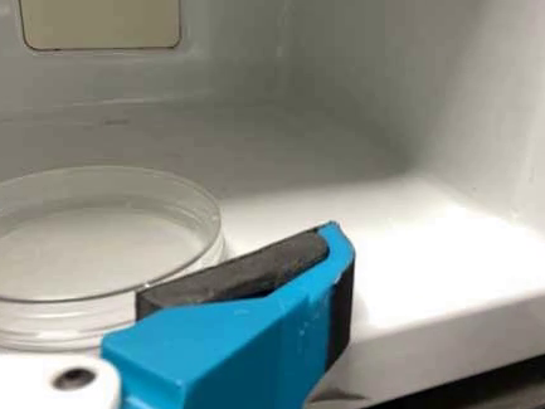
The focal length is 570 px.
The depth at the incubator at pixel x=467, y=126 is 0.259 m.
The distance between the lens and the surface at x=39, y=190 is 0.235 m.
The estimated depth of the surface at x=531, y=145 from the camera is 0.225 m.
